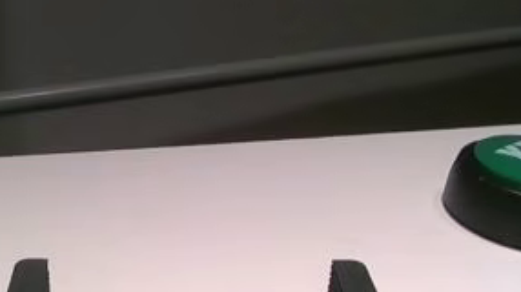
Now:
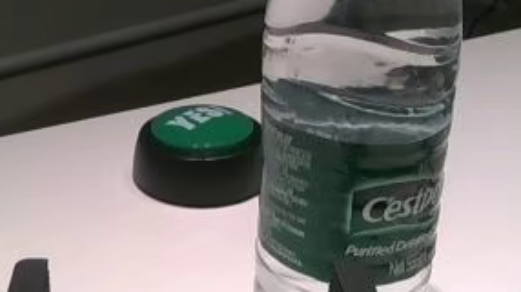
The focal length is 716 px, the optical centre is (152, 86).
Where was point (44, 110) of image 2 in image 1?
[282, 119]
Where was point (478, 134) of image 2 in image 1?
out of view
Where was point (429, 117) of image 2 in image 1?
out of view
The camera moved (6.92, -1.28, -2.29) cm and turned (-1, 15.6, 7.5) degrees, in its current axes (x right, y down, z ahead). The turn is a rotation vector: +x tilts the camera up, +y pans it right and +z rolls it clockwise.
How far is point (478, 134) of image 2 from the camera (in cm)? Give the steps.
Same point in image 1: out of view, so can't triangulate
Depth by eye ≈ 49.3 cm
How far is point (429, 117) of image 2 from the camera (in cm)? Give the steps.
Same point in image 1: out of view, so can't triangulate
Depth by eye ≈ 22.2 cm
